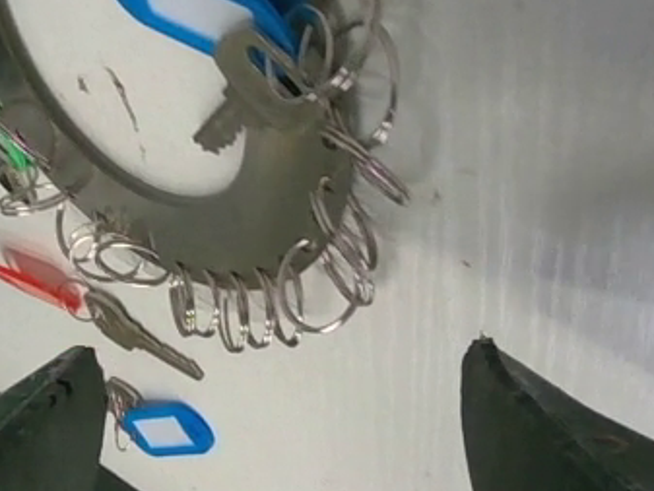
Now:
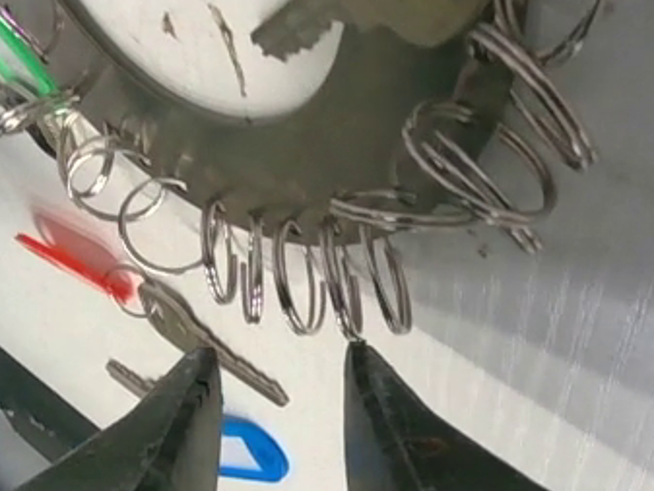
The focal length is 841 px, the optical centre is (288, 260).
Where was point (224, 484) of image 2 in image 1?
[161, 463]
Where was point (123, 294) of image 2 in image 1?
[73, 304]
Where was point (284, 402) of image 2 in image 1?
[200, 377]
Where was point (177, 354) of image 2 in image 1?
[120, 353]
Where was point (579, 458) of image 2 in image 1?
[387, 375]
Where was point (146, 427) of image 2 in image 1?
on the gripper
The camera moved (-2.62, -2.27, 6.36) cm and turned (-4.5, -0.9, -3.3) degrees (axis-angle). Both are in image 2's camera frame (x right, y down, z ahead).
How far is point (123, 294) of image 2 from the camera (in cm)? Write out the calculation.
In image 1: (73, 304)
Lens distortion: small
Corrected for the turn = (73, 304) rotated by (4.5, 0.9, 3.3) degrees = (87, 226)
Disparity in y = 226 - 294 = -68 px
Pixels from centre = 226 - 260 = -34 px
Depth = (focal length * move down - pixels from centre * move ahead) / disparity = (841 * (-2.27) - (-34) * 6.36) / (-68) = (-1909.07 - (-216.24)) / (-68) = -1692.83 / (-68) = 24.9 cm
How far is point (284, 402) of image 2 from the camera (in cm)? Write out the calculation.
In image 1: (200, 377)
Lens distortion: small
Corrected for the turn = (200, 377) rotated by (4.5, 0.9, 3.3) degrees = (209, 305)
Disparity in y = 305 - 402 = -97 px
Pixels from centre = 305 - 260 = 45 px
Depth = (focal length * move down - pixels from centre * move ahead) / disparity = (841 * (-2.27) - 45 * 6.36) / (-97) = (-1909.07 - 286.2) / (-97) = -2195.27 / (-97) = 22.6 cm
